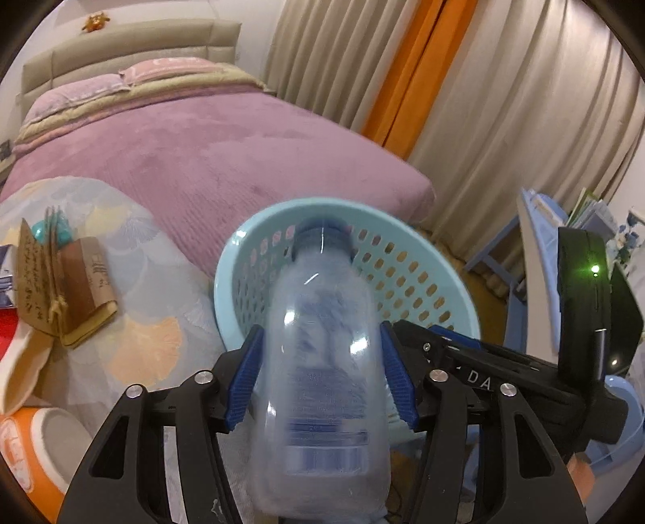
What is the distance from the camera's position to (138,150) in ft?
1.842

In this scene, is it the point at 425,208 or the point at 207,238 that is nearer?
the point at 207,238

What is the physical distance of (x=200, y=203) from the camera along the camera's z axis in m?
0.476

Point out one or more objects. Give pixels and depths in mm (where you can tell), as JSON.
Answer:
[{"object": "dark blue cap", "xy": [324, 238], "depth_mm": 147}, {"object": "blue chair", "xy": [516, 321], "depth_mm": 1101}, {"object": "orange-white cup", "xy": [36, 443]}, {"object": "purple bed", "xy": [202, 141], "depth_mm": 675}, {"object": "brown notebook", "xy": [69, 278]}, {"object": "patterned cloth", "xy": [141, 323], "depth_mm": 122}]

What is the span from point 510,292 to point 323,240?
1690 mm

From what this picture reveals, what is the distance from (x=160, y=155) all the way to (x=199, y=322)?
2.283 feet

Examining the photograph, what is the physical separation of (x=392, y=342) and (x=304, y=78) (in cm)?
225.6

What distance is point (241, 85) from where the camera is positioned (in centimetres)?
127.9

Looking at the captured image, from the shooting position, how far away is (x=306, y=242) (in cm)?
14.7

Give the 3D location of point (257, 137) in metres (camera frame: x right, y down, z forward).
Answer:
(-0.237, -0.470, 0.787)

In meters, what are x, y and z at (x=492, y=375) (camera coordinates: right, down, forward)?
(0.080, 0.051, 0.090)

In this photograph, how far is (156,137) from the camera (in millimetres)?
638

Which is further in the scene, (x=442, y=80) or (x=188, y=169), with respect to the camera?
(x=442, y=80)

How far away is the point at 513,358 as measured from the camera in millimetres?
148

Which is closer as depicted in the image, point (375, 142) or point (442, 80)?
point (442, 80)

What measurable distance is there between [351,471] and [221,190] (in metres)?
0.577

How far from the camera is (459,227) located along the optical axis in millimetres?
1519

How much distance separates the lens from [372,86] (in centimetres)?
137.3
